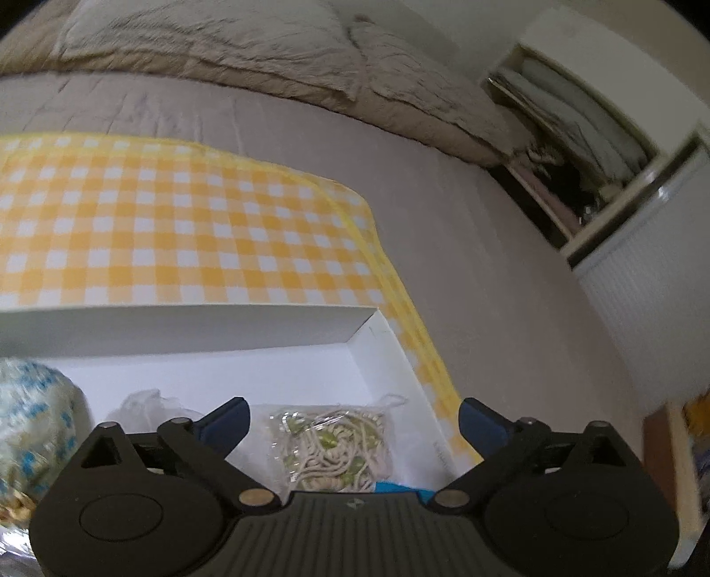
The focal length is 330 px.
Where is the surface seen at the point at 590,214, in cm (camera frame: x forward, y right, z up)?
(96.1, 88.8, 41.3)

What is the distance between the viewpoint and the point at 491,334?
0.45 meters

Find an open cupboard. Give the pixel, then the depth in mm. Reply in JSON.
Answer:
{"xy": [573, 133], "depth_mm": 845}

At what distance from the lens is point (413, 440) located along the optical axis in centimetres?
23.9

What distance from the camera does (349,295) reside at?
1.102ft

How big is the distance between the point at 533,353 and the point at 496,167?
3.227 feet

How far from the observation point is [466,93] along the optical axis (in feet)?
2.90

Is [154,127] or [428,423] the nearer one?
[428,423]

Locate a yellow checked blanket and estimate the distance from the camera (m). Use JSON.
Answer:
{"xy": [187, 222], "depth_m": 0.267}

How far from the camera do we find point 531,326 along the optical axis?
1.811 ft

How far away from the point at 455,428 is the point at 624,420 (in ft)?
2.28

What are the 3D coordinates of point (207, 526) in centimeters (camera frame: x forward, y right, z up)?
(4.8, -2.7, -3.7)

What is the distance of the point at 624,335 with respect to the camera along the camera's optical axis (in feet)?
2.89

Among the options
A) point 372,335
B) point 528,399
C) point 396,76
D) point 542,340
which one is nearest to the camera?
point 372,335

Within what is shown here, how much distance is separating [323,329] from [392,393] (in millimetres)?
74

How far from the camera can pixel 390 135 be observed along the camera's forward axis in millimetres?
784

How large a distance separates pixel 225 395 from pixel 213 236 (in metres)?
0.15

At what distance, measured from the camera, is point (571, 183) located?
1091 millimetres

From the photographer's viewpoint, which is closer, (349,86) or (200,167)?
(200,167)
